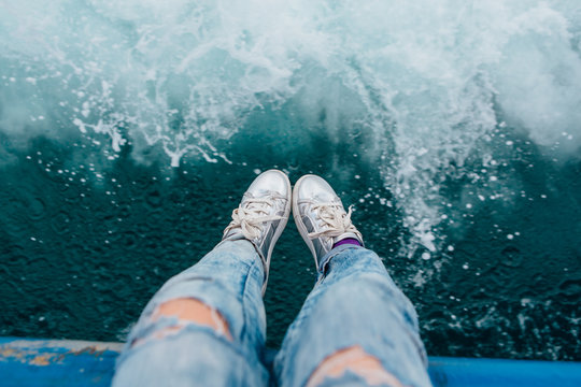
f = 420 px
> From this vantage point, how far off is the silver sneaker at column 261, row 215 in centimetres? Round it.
I'd estimate 74 centimeters.
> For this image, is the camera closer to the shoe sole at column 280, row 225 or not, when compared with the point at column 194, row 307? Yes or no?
No
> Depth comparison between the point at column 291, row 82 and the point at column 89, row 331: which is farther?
That would be the point at column 291, row 82.
